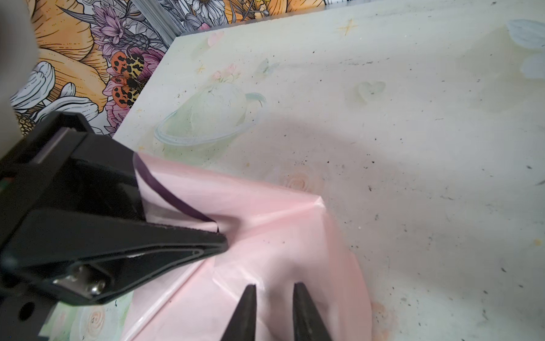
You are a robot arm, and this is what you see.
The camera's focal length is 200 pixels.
Relative to the camera, the spot at (x=234, y=106) sits at a depth of 38 cm.
The depth of the spot at (x=297, y=153) is 29 cm.
Out of the spot at (x=106, y=74) and the spot at (x=86, y=150), the one further from the camera is the spot at (x=106, y=74).
Between the spot at (x=476, y=247) and the spot at (x=335, y=109), the nearer to the camera turns out to be the spot at (x=476, y=247).
From the viewpoint of this photo, the spot at (x=214, y=176) is 11 cm away.
